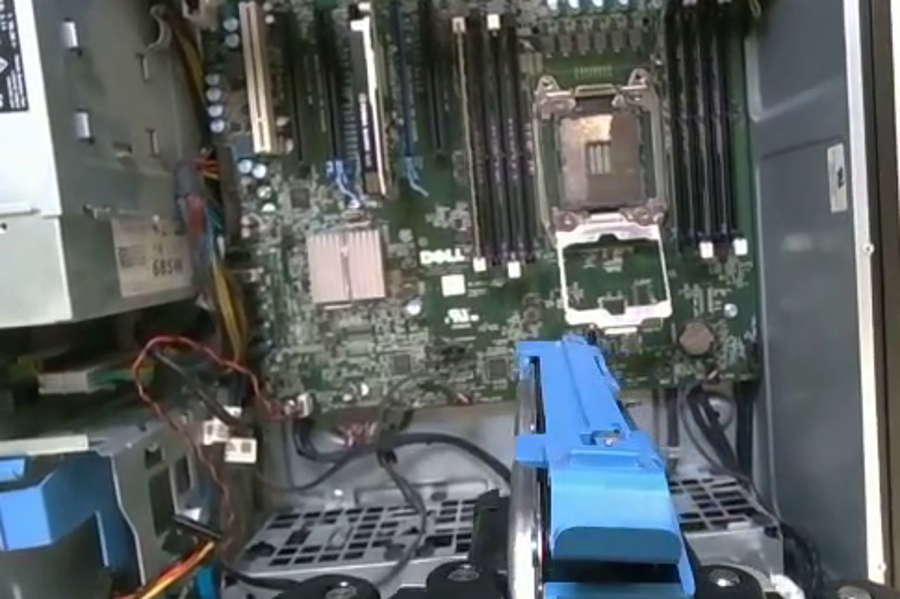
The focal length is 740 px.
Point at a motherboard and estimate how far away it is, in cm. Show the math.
Location: (481, 115)
Opposite edges: (229, 165), (745, 123)
Size in the image = sqrt((745 - 229)^2 + (165 - 123)^2) = 518 px
Physical size: about 31.7 cm
Distance from the camera = focal length * physical size / size in the image = 740 * 31.7 / 518 = 45.3 cm
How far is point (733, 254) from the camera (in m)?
0.458
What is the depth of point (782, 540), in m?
0.391
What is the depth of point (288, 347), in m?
0.463
